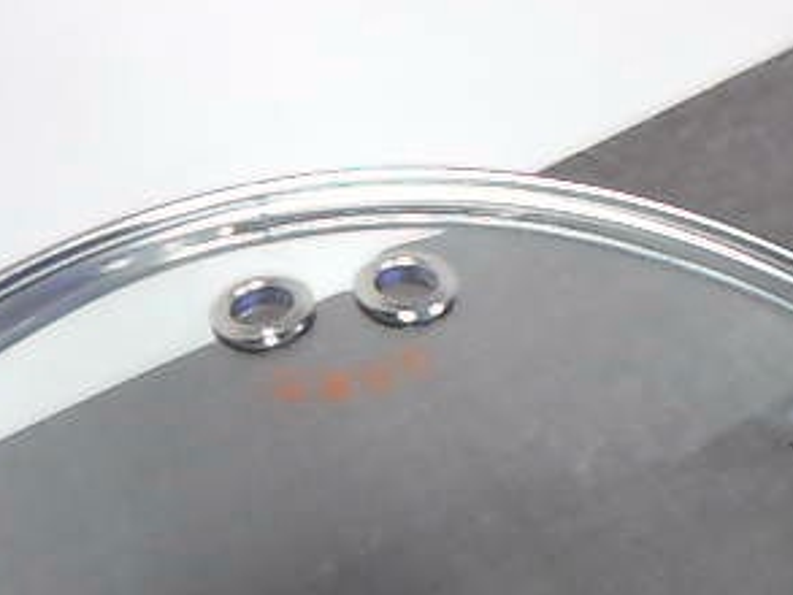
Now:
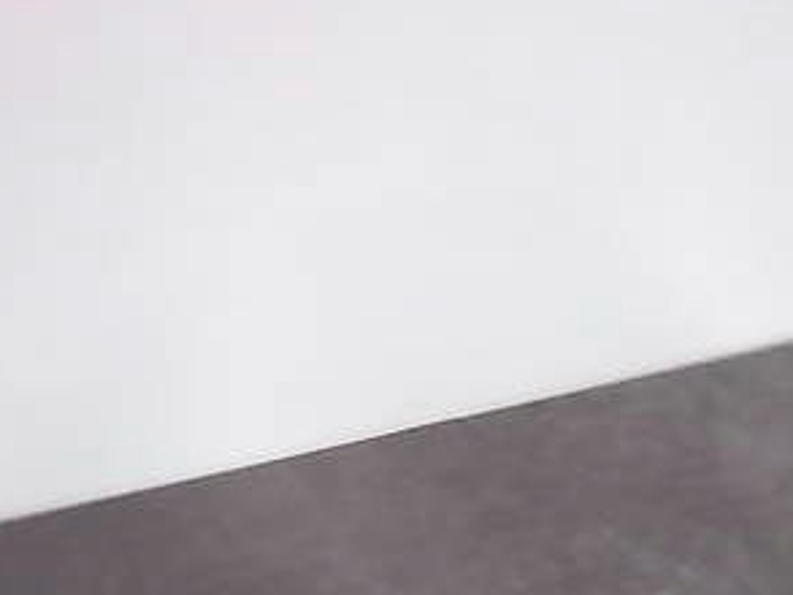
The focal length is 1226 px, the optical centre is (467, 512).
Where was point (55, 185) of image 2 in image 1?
[106, 22]
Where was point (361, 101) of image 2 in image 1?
out of view
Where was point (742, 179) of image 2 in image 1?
out of view
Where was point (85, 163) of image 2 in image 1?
out of view
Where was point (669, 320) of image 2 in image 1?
out of view
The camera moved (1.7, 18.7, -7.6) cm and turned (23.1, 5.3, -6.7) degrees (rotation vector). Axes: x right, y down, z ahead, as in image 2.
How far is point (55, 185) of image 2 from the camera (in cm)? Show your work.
In image 1: (106, 22)
Lens distortion: small
Without the rotation = (106, 22) rotated by (-23.1, -5.3, 6.7) degrees = (41, 491)
Disparity in y = 491 - 185 = 306 px
Pixels from centre = 491 - 512 = -21 px
Depth = (focal length * move down - pixels from centre * move ahead) / disparity = (1226 * 18.7 - (-21) * (-7.6)) / 306 = (22926.2 - 159.6) / 306 = 22766.6 / 306 = 74.4 cm
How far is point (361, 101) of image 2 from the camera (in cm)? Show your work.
In image 1: out of view, so can't triangulate
Depth: about 81.5 cm
